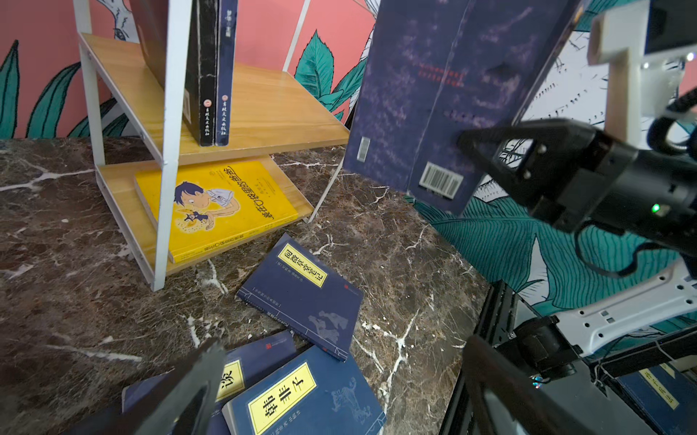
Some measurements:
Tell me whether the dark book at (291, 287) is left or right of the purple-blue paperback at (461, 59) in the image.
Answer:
left
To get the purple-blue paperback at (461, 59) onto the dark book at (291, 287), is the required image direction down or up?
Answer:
down
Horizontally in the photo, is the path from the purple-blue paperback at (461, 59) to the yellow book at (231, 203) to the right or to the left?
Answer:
left
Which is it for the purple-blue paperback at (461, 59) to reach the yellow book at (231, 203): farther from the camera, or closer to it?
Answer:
farther
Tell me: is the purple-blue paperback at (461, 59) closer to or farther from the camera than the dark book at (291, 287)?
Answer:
closer
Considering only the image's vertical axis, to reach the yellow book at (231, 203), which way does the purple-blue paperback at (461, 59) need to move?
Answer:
down
